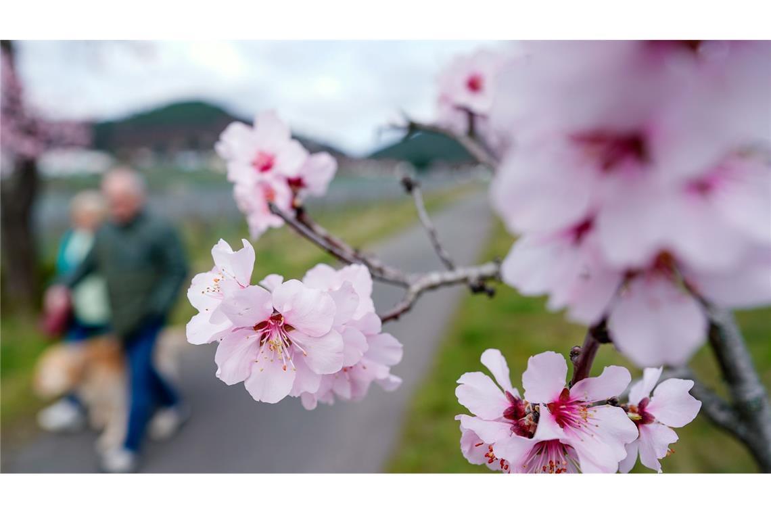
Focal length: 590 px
Is the spot at 277,138 less than 0.67m away from where the picture was taken? Answer in JSON. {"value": false}
Could you estimate how far the sneaker at 61,417 is from the camera? (in m) Roughly is fine. Answer in JSON. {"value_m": 3.6}
How far away does the elderly woman sit from the point where this was shot? (in m) Roughly is fine. Answer in JSON. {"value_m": 3.4}
Which is at less depth: the spot at 767,119 or the dog at 100,379? Answer in JSON. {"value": "spot at 767,119"}
Give me the direct distance from the dog at 100,379 to the sneaker at 61,417. (in m) Roughly is fine. Answer in JSON. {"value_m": 0.4}
Using depth, how far is the elderly woman at 82,299 from the spot at 255,182? (in m) Roughly is fine. Answer in JSON. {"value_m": 2.6}
